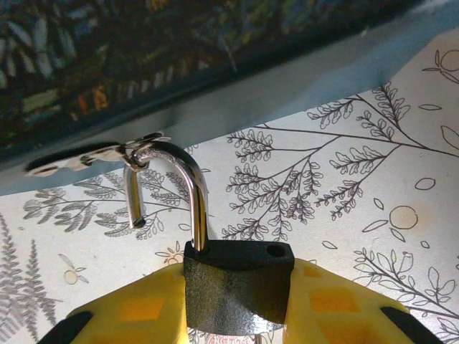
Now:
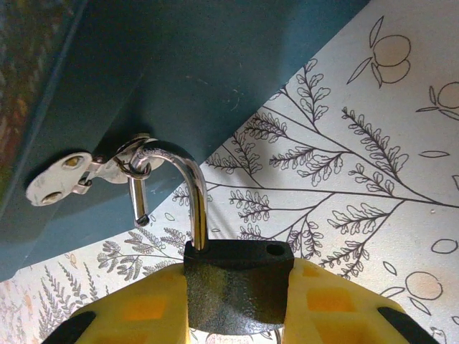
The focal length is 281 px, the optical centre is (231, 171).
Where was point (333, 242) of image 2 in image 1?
[331, 181]
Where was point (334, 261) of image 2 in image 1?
[330, 200]
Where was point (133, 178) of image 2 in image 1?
moved
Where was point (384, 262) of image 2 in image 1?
[375, 199]
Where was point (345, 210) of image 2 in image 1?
[348, 152]
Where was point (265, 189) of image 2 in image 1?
[270, 129]
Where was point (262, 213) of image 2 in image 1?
[263, 153]
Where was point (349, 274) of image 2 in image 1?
[342, 210]
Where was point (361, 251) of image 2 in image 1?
[356, 189]
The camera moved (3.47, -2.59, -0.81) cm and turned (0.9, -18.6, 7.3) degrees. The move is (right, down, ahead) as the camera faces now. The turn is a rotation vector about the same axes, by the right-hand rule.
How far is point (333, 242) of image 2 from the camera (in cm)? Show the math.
In image 1: (331, 181)
Lens distortion: small
With the camera's turn undone = (331, 181) rotated by (-0.9, 18.6, -7.3) degrees = (453, 166)
Shift in x = 453 − 333 = 120 px
Pixels from centre = 453 − 231 = 222 px
Depth = (focal length × move right − pixels from centre × move ahead) ÷ shift = (281 × 3.47 − 222 × (-0.81)) ÷ 120 = (975.07 − (-179.82)) ÷ 120 = 1154.89 ÷ 120 = 9.6 cm
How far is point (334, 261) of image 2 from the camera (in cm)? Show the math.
In image 1: (330, 200)
Lens distortion: small
With the camera's turn undone = (330, 200) rotated by (-0.9, 18.6, -7.3) degrees = (455, 189)
Shift in x = 455 − 334 = 121 px
Pixels from centre = 455 − 231 = 224 px
Depth = (focal length × move right − pixels from centre × move ahead) ÷ shift = (281 × 3.47 − 224 × (-0.81)) ÷ 121 = (975.07 − (-181.44)) ÷ 121 = 1156.51 ÷ 121 = 9.6 cm
